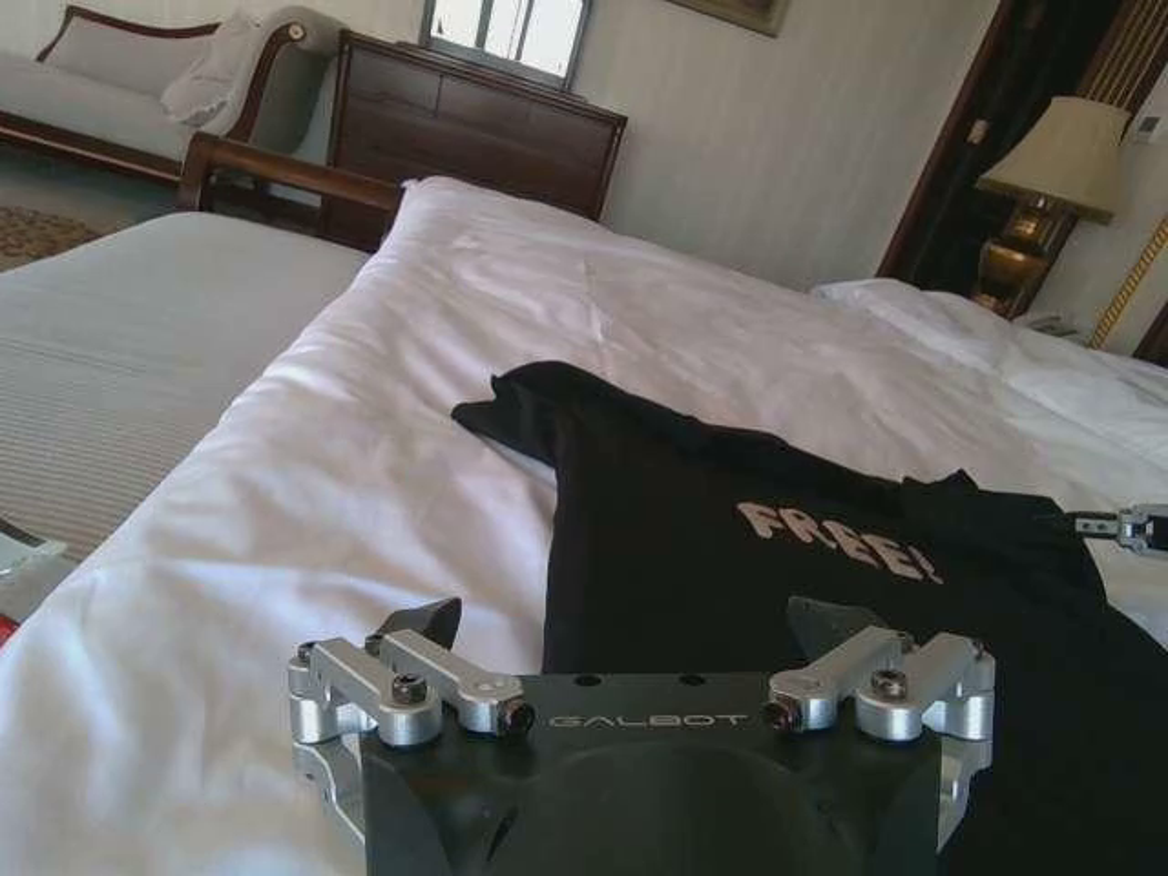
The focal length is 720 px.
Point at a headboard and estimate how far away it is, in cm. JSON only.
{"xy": [420, 114], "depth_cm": 288.0}
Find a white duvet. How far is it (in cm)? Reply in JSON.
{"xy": [334, 506], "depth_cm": 41.0}
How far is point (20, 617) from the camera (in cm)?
42.9
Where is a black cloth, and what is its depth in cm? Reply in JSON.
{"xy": [690, 524], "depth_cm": 48.7}
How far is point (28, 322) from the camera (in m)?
0.86
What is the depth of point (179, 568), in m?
0.34
